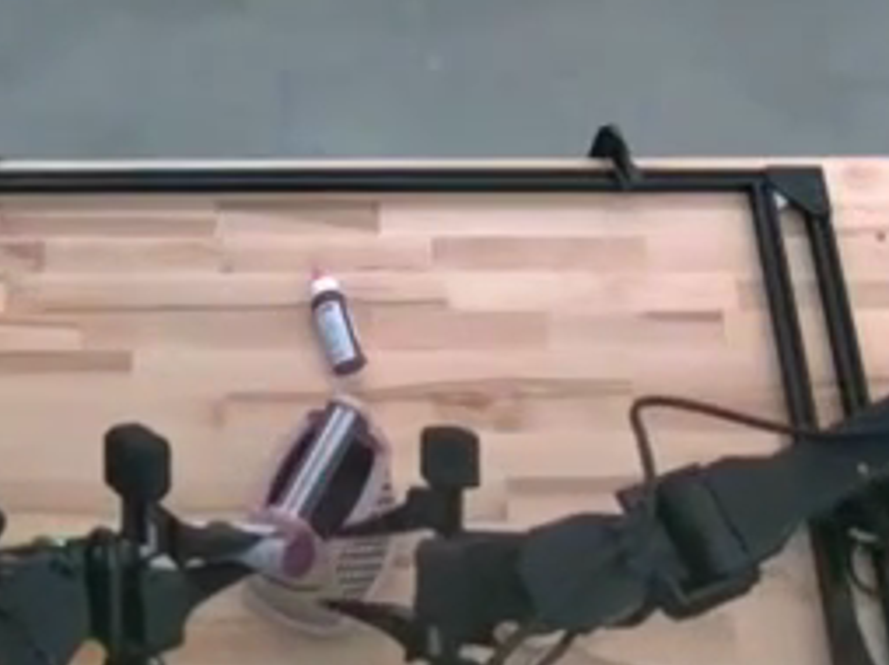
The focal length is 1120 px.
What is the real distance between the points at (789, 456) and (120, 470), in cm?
40.1
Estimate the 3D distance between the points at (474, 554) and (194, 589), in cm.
19.1
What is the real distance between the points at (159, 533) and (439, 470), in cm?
18.2
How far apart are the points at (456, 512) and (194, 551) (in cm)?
17.0
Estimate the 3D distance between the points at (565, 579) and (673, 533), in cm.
10.2
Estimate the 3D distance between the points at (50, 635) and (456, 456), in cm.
26.8
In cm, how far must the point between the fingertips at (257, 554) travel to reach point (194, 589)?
5.5
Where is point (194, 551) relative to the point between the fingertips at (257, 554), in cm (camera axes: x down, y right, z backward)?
-1.0, -3.8, 4.2
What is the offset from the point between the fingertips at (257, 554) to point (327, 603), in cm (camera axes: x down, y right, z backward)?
2.7, 4.8, 2.5
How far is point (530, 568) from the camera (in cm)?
67.4
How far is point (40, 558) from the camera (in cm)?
67.0
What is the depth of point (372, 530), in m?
0.726
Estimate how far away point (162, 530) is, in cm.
70.5
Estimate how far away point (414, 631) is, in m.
0.703
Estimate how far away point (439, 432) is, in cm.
70.5
